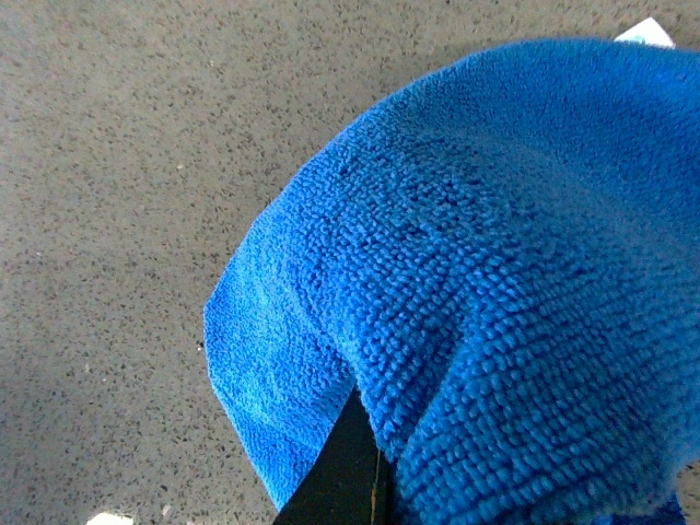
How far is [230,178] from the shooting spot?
23.5 cm

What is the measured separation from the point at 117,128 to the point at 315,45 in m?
0.129

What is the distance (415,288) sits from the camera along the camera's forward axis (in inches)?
2.58

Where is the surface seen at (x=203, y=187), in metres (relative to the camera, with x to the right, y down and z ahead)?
(-0.080, -0.044, 0.239)

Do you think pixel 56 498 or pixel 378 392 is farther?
pixel 56 498

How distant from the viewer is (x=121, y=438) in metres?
0.234

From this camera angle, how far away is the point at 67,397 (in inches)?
9.70

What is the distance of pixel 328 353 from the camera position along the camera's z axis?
0.087 m

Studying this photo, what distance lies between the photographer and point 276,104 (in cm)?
23.4

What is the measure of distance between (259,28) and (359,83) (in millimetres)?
70

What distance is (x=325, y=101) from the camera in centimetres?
22.7

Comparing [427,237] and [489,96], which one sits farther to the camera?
[489,96]

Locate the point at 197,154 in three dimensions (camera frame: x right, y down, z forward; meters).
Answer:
(-0.085, -0.063, 0.243)

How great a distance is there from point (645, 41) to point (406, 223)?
19.3 cm

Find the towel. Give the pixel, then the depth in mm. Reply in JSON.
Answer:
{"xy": [491, 273], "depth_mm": 64}

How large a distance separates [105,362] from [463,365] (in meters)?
0.240

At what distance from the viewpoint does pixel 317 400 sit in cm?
10.4
